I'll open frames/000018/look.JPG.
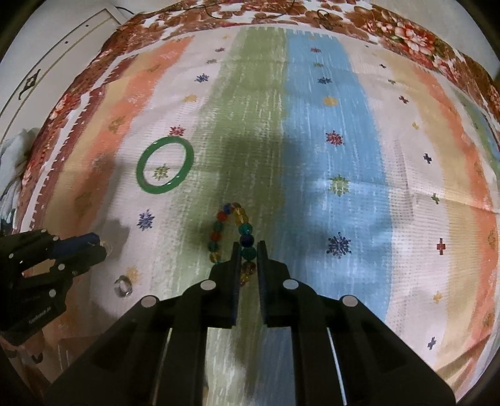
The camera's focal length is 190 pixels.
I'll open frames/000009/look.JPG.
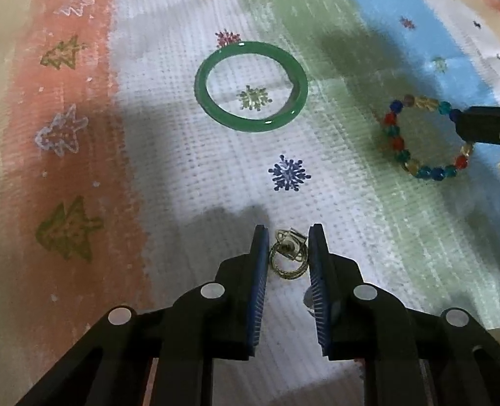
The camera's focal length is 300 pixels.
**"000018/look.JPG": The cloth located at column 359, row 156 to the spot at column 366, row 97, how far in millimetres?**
122 mm

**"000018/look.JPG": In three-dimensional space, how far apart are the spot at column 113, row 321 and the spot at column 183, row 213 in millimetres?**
154 mm

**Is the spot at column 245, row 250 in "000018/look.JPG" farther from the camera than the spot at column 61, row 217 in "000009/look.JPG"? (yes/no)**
no

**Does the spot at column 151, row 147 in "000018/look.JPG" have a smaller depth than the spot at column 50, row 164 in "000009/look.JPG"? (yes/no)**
no

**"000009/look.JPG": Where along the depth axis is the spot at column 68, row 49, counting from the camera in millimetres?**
184 mm

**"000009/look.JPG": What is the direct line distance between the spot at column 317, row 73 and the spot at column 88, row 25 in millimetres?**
195 mm

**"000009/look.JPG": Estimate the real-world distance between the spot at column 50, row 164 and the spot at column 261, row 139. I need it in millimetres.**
136 mm

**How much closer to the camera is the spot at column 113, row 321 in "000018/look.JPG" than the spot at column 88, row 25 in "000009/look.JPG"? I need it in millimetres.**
54 mm

